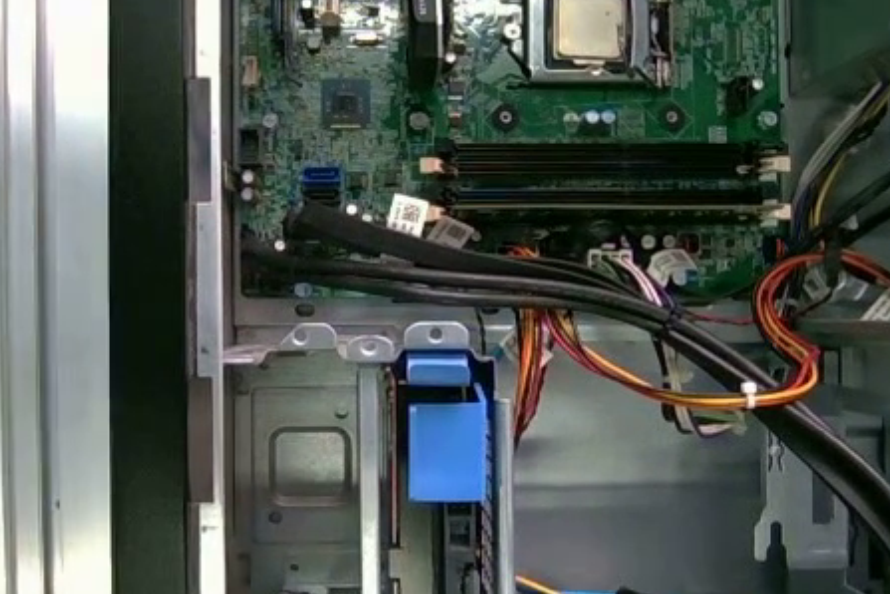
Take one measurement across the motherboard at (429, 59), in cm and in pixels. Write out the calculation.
Real size ≈ 24.4 cm
Endpoints: (237, 59), (777, 59)
Size in pixels = 777 − 237 = 540 px
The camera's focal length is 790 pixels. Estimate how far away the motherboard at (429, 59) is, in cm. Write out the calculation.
Distance from the camera = focal length × real size / size in pixels = 790 × 24.4 / 540 = 35.7 cm
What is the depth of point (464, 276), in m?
0.280
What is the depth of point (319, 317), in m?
0.358
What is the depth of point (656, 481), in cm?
36.7
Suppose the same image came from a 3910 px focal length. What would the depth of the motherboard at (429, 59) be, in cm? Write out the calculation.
Distance from the camera = focal length × real size / size in pixels = 3910 × 24.4 / 540 = 176.7 cm
